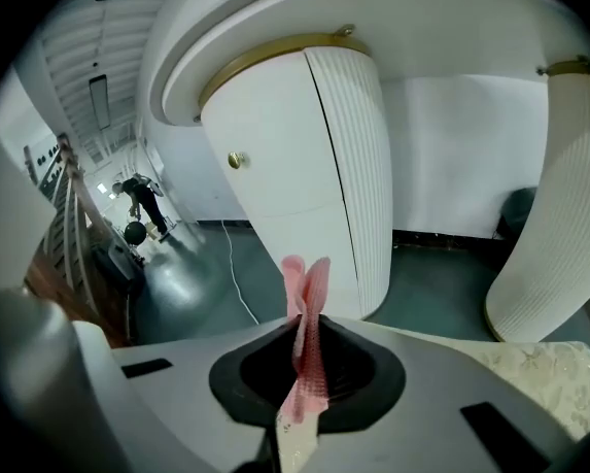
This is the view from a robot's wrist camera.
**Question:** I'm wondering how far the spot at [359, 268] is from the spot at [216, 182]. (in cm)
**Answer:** About 149.6 cm apart.

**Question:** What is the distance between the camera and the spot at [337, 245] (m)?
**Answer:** Depth: 0.295 m.

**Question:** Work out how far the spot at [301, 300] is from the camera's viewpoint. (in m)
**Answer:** The spot at [301, 300] sits about 0.104 m away.

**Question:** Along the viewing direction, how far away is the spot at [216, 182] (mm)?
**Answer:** 1381 mm, roughly.

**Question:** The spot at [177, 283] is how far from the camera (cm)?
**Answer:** It's about 122.7 cm away.

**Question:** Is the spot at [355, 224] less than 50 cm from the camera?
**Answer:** yep

